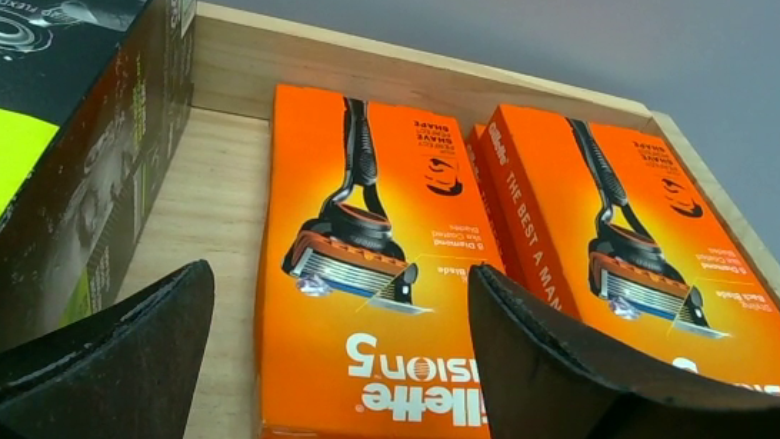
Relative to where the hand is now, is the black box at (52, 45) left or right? Left.
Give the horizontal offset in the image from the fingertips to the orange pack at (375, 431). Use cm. 0.9 cm right.
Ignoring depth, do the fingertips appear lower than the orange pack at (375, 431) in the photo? No.
